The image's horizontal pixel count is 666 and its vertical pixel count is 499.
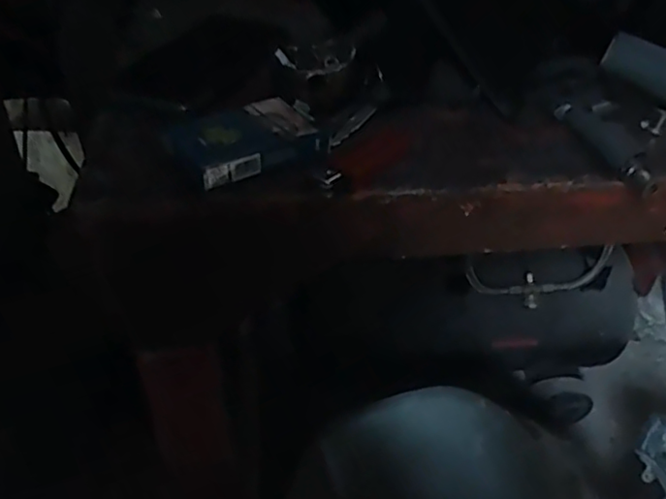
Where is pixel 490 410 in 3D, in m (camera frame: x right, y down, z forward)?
(0.161, 0.165, 0.649)

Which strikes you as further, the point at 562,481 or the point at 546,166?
the point at 562,481

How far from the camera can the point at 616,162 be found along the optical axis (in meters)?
0.387

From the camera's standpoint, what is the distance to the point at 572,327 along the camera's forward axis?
2.946ft

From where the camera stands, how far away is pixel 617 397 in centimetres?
105.2

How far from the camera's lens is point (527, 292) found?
863 millimetres

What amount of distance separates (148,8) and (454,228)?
39.7 cm

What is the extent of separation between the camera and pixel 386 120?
0.430 metres

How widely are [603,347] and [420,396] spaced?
389 mm

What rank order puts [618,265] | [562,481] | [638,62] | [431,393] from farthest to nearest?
[618,265]
[431,393]
[562,481]
[638,62]

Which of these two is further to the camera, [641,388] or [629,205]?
[641,388]

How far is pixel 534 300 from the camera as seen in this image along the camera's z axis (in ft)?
2.837

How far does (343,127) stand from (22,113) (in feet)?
2.176

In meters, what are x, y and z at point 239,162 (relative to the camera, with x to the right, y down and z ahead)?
(-0.052, -0.048, 0.367)

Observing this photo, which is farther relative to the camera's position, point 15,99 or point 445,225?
point 15,99

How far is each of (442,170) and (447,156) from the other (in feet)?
0.061

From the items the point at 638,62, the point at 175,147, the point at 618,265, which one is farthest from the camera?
the point at 618,265

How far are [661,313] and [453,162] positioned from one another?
0.944 meters

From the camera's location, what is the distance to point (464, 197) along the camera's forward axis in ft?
1.262

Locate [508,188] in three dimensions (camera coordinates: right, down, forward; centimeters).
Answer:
(10.4, -3.6, 38.1)

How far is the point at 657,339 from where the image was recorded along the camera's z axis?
1.146 m

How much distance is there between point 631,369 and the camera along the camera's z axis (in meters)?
1.097

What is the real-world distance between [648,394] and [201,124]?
3.007 ft
